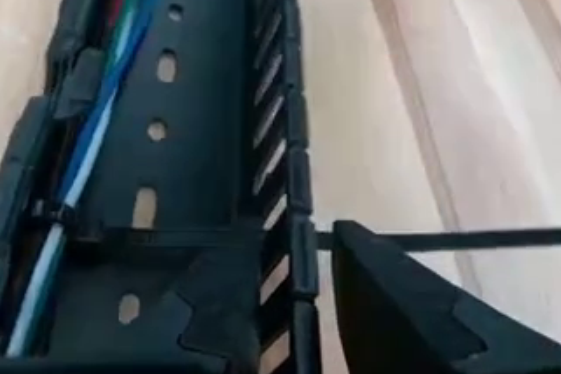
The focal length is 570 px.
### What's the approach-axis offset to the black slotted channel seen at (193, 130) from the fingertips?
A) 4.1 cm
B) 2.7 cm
A

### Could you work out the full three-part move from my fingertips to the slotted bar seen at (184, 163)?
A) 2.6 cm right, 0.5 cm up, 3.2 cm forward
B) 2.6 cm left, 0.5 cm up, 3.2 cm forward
B

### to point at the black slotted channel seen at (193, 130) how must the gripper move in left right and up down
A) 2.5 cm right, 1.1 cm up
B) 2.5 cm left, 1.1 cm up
B

